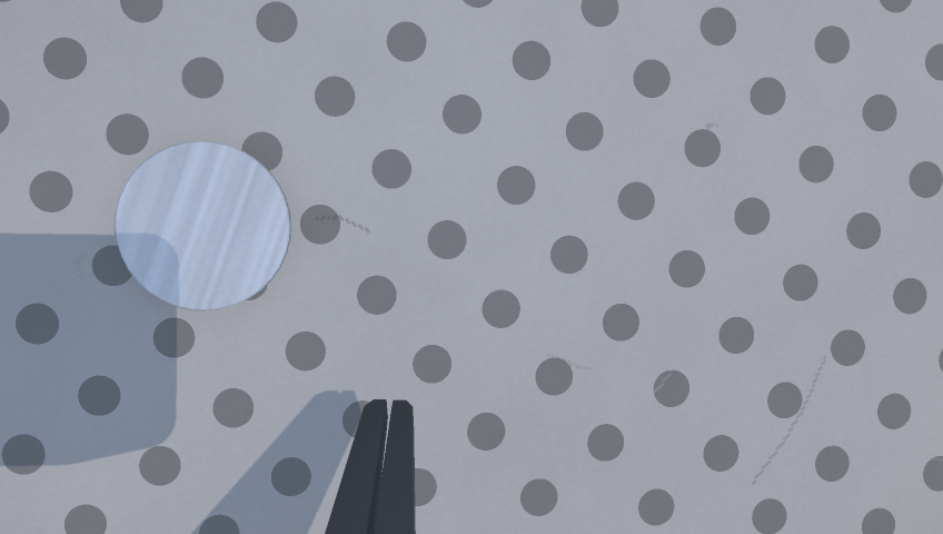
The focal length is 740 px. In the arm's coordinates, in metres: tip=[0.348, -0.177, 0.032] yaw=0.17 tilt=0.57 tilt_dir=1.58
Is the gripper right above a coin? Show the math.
Coin: at (202, 225)
Going straight down, the gripper lands at: (390, 381)
Gap right in the image: about -0.027 m
Gap up in the image: about 0.024 m
Image right, in the arm's axes = (cos(yaw), sin(yaw)) = (cos(0.17), sin(0.17)) = (0.986, 0.169)
Image up, in the arm's axes = (-sin(yaw), cos(yaw)) = (-0.169, 0.986)
Move = gap right * image right + gap up * image up = -0.027 * (0.986, 0.169) + 0.024 * (-0.169, 0.986) = (-0.031, 0.019) m
New position = tip + move = (0.348, -0.177) + (-0.031, 0.019) = (0.317, -0.158) m
Distance to move = sqrt((-0.031)^2 + 0.019^2) = 0.036 m
Lined up (within 0.02 m)? 0.036 >= 0.02, so no
